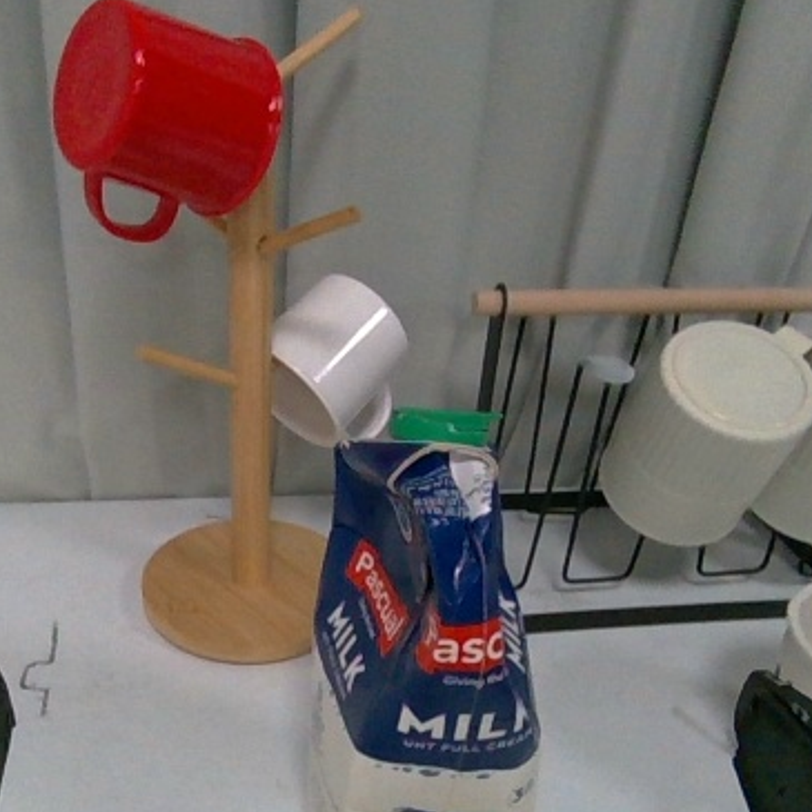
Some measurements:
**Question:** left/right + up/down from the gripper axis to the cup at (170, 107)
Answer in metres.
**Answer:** Left by 0.048 metres; up by 0.027 metres.

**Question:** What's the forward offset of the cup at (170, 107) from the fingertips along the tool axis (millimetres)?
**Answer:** 286 millimetres.

